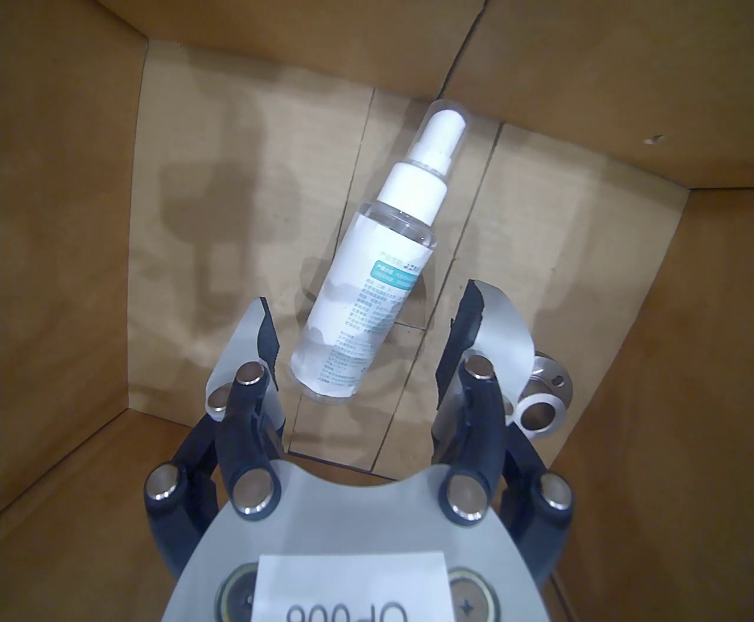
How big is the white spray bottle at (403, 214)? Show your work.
Physical span ≈ 13.6 cm
Edges: (307, 389), (462, 110)
Apparent span = √((462 - 307)² + (389 - 110)²) = 319 px
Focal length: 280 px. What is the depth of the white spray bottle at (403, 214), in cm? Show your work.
Distance = focal length · physical span / apparent span = 280 · 13.6 / 319 = 11.9 cm
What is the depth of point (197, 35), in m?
0.12
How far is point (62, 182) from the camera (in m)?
0.11
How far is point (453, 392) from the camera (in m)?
0.08
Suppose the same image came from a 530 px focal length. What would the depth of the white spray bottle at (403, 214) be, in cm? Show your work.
Distance = focal length · physical span / apparent span = 530 · 13.6 / 319 = 22.6 cm
